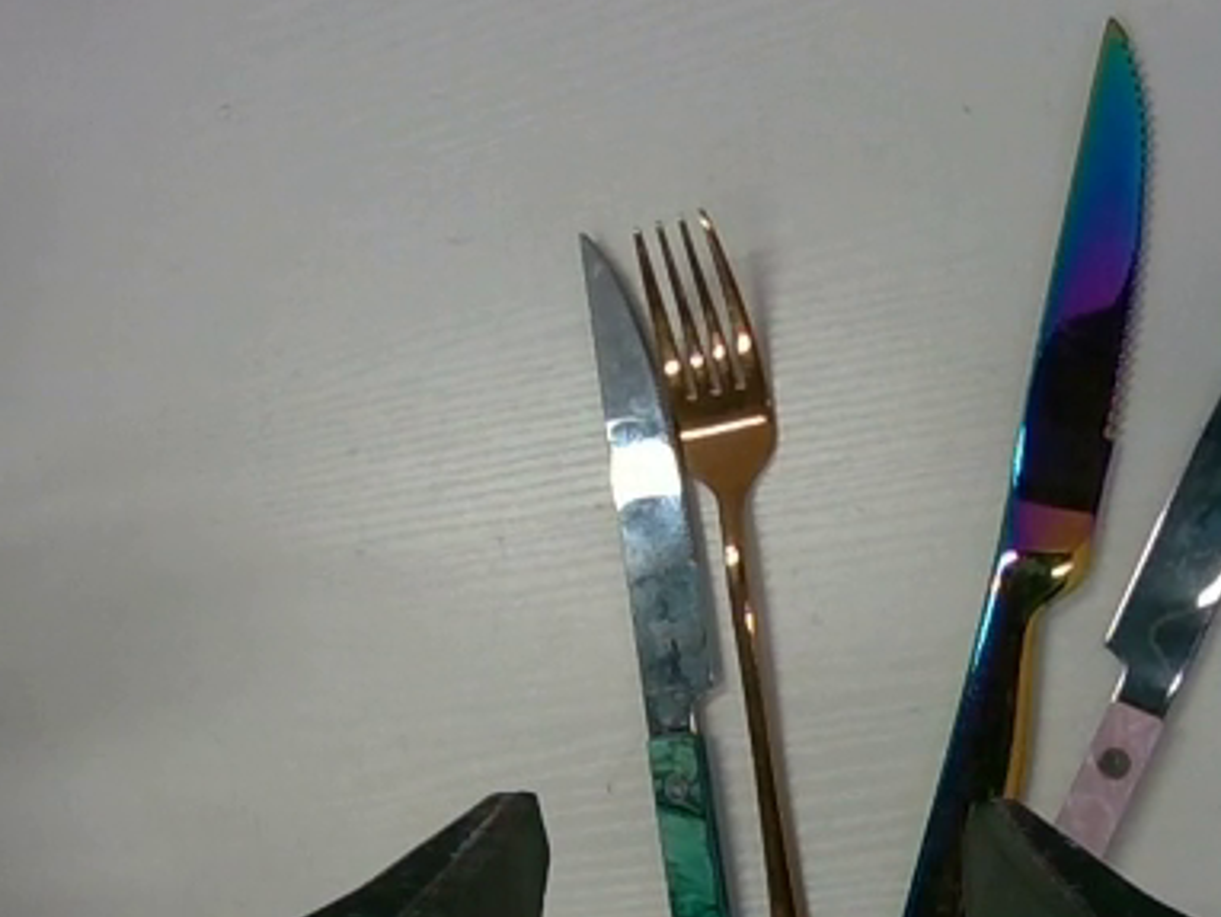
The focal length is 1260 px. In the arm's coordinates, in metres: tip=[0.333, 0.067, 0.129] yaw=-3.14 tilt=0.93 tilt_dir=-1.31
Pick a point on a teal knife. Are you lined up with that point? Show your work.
Teal knife: at (669, 752)
Where the gripper would land, going straight down: (947, 761)
Error right in the picture ≈ -0.063 m
Error up in the picture ≈ 0.001 m
Picture right, in the arm's axes = (cos(yaw), sin(yaw)) = (cos(-3.14), sin(-3.14)) = (-1.000, -0.002)
Picture up, in the arm's axes = (-sin(yaw), cos(yaw)) = (0.002, -1.000)
Move = error right × picture right + error up × picture up = -0.063 × (-1.000, -0.002) + 0.001 × (0.002, -1.000) = (0.063, -0.001) m
New position = tip + move = (0.333, 0.067) + (0.063, -0.001) = (0.396, 0.066) m
Distance to move = √(0.063² + (-0.001)²) = 0.063 m
Lined up (within 0.02 m)? 0.063 ≥ 0.02, so no
